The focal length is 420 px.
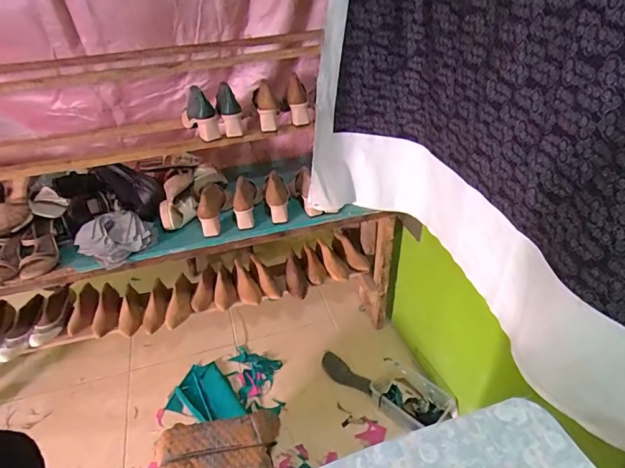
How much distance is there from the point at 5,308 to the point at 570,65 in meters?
1.83

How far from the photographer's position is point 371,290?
164.2cm

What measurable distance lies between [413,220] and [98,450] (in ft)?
4.16

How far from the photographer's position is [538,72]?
2.440 ft

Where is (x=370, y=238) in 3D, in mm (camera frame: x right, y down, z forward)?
(224, 18, 1630)

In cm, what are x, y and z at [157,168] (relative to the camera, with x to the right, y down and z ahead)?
(-47.7, -20.1, 129.3)

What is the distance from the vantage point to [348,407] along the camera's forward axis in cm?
143.4

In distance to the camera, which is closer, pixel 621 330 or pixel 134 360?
pixel 621 330

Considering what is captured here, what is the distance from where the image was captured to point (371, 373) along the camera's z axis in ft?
5.26

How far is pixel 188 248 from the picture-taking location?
1212 mm

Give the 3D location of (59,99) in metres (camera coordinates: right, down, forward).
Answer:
(-0.771, -0.411, 1.278)

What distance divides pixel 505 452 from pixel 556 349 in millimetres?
228

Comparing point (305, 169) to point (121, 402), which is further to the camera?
point (121, 402)

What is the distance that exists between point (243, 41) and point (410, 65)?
0.55 meters

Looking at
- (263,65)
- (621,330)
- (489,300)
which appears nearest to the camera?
(621,330)

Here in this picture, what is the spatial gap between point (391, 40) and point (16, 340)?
1535 millimetres

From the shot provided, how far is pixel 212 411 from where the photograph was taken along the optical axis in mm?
1446

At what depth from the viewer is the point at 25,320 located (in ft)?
5.11

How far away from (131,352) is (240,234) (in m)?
0.82

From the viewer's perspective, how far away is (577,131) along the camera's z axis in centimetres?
65.4

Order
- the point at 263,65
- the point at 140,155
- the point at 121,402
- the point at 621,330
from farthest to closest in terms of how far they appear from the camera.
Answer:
the point at 121,402, the point at 263,65, the point at 140,155, the point at 621,330

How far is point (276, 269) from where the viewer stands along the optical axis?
67.34 inches

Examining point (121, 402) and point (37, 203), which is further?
point (121, 402)
